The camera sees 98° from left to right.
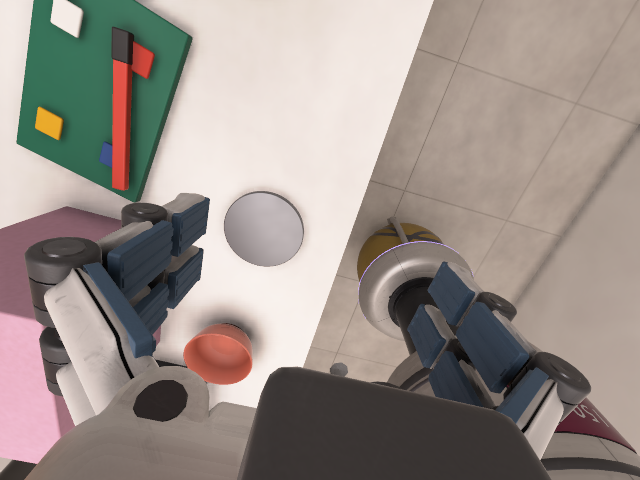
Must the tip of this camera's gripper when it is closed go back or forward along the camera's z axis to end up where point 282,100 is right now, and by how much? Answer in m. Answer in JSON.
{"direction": "forward", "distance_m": 0.157}

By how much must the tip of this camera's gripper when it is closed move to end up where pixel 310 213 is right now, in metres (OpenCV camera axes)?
(-0.011, -0.050, 0.209)

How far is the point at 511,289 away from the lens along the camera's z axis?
4.192ft

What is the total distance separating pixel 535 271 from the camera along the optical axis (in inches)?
48.70

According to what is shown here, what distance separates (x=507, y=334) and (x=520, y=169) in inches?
48.40

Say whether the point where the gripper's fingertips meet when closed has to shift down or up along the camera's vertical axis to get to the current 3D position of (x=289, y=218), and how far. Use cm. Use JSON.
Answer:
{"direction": "up", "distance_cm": 4.3}

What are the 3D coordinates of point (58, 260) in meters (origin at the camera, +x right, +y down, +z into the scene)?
(-0.064, 0.005, 0.068)

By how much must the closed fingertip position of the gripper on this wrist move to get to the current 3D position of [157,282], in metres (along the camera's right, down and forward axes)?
(-0.065, 0.002, -0.036)

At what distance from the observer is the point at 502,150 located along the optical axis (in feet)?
3.40

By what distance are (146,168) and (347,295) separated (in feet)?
3.60

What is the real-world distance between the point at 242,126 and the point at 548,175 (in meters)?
1.23

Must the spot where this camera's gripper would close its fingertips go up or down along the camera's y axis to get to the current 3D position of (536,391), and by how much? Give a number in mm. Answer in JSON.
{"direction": "down", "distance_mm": 25}

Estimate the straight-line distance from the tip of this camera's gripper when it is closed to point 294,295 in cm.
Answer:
27.1

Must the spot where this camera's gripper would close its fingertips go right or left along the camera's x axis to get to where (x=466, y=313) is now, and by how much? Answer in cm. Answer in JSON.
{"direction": "right", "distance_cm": 6.7}

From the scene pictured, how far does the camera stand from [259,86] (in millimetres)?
301

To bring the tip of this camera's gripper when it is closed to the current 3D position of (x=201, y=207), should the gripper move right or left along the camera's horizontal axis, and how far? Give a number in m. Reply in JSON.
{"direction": "left", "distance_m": 0.053}

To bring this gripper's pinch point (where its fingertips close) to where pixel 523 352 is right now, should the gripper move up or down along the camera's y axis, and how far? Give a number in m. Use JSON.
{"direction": "down", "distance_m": 0.020}

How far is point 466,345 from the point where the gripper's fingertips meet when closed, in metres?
0.07

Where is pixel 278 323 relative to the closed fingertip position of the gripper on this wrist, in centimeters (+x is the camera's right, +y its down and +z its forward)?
(-6.3, 11.3, 28.2)

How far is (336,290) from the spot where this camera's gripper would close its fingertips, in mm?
1180
